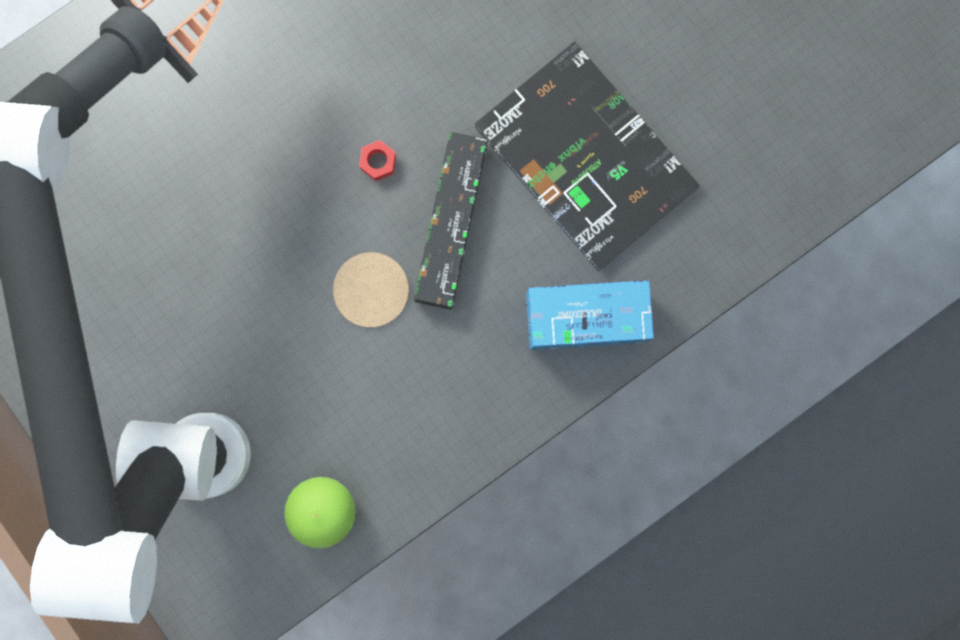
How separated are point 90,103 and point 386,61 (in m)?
0.403

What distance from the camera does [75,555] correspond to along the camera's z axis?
0.893 meters

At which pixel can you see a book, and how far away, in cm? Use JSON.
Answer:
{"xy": [586, 156], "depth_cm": 130.1}

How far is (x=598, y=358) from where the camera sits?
4.249ft

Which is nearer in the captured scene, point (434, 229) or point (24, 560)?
point (24, 560)

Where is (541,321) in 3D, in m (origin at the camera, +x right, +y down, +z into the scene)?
(0.068, 0.002, 1.229)

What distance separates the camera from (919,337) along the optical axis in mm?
2036

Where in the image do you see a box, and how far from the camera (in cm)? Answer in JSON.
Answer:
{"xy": [450, 221], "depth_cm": 127.3}

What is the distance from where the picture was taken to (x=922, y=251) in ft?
7.028

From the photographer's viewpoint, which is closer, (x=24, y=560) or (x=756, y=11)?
(x=24, y=560)

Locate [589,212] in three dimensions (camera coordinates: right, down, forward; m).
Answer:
(0.127, -0.125, 1.295)

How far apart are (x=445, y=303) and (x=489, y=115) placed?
229 mm

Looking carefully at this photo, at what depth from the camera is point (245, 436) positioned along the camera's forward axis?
127.5cm

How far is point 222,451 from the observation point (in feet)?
4.028

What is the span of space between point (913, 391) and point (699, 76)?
0.666m

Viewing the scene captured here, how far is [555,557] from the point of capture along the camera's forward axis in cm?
208.9

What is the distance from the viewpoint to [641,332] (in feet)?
4.029

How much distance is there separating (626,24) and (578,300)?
0.351 metres
